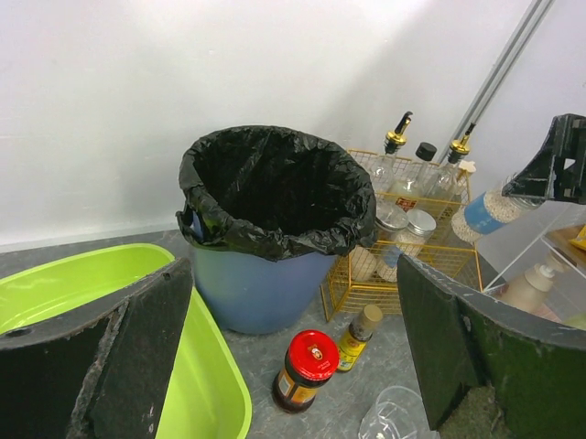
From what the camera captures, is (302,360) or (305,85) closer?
(302,360)

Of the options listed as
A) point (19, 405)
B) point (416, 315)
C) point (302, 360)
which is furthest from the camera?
point (302, 360)

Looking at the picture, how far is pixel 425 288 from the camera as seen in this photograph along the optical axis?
4.58 inches

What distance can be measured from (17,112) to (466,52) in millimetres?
848

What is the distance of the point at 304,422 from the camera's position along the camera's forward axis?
51.9 centimetres

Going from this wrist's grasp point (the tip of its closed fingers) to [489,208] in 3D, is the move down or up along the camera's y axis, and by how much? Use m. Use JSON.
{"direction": "up", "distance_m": 0.036}

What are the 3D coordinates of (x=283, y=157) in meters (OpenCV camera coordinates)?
(-0.025, -0.101, 0.578)

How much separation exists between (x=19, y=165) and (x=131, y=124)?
17.7cm

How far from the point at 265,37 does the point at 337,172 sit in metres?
0.255

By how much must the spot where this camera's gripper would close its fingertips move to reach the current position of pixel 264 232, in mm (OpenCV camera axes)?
(-35, -6, 236)

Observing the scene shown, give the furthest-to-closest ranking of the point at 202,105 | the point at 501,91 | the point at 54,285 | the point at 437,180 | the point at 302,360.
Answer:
the point at 501,91 → the point at 437,180 → the point at 202,105 → the point at 54,285 → the point at 302,360

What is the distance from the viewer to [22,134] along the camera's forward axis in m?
0.522

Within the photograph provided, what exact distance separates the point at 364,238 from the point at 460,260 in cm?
42.2

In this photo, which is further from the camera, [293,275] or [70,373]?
[293,275]

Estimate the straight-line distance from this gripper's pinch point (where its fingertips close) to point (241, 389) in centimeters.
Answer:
37.0

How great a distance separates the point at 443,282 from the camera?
112 mm

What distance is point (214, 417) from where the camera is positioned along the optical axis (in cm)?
49.2

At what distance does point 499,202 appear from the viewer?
1.702 ft

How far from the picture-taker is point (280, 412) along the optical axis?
522 millimetres

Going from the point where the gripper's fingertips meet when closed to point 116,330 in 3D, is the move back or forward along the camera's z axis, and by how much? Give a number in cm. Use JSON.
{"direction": "back", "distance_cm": 6.0}

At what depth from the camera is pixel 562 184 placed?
421mm

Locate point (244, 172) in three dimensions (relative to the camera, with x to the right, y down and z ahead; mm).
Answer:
(-87, -77, 579)

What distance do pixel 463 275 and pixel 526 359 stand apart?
2.791 feet

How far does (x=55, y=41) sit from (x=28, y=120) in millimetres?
124

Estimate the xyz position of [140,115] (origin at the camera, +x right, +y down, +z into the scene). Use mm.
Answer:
(-257, -170, 579)

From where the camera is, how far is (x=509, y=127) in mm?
859

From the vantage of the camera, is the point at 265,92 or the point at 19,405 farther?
the point at 265,92
